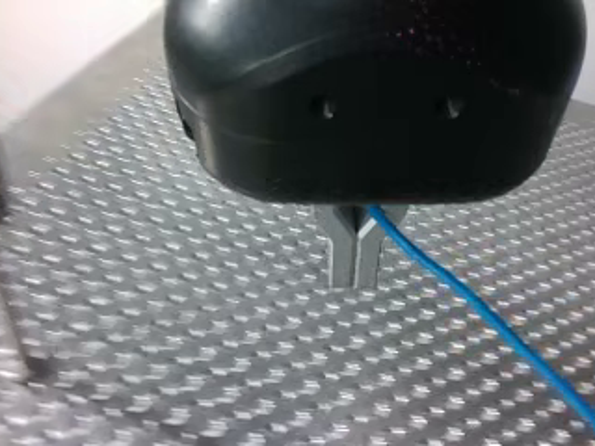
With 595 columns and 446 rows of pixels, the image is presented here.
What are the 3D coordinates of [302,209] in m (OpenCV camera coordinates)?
(0.003, -0.010, 0.420)

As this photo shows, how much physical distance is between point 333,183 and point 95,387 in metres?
0.242

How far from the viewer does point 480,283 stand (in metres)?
0.390

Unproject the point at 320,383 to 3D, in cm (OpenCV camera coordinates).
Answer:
(1.3, 8.8, 30.9)

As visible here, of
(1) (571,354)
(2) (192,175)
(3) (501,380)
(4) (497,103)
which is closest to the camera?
(4) (497,103)

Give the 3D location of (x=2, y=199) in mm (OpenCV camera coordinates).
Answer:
(-110, -9, 214)

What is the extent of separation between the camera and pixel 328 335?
13.30 inches

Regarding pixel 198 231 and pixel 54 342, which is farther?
pixel 198 231

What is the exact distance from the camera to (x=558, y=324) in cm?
37.2

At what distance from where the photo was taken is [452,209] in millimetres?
450

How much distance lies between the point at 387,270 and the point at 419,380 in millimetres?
88

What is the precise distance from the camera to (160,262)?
35.8cm

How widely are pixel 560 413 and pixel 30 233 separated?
1.103 ft

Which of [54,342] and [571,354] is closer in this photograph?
[54,342]

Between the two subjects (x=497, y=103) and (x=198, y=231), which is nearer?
(x=497, y=103)

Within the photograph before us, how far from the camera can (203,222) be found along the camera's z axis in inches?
15.48

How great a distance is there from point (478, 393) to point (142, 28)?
49.3 centimetres

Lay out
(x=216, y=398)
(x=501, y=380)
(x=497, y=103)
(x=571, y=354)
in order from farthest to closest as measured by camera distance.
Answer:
(x=571, y=354) > (x=501, y=380) > (x=216, y=398) > (x=497, y=103)

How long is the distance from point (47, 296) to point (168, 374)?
0.088 meters

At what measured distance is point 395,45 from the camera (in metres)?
0.074

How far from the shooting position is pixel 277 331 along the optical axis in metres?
0.331

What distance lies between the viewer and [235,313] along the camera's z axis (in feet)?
1.106

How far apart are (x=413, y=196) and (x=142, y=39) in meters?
0.553
